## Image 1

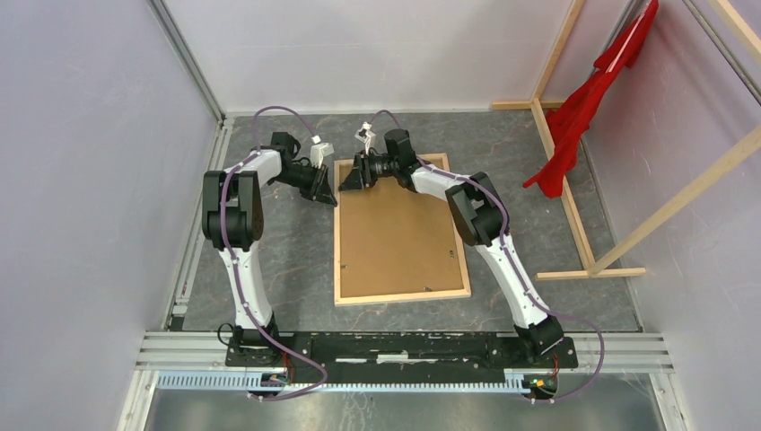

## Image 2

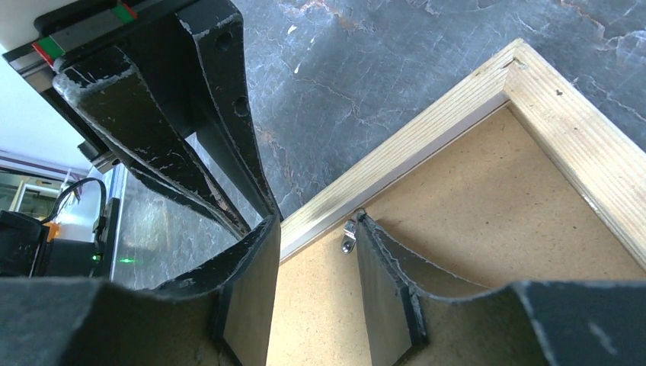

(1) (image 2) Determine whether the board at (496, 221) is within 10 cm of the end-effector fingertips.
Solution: Yes.
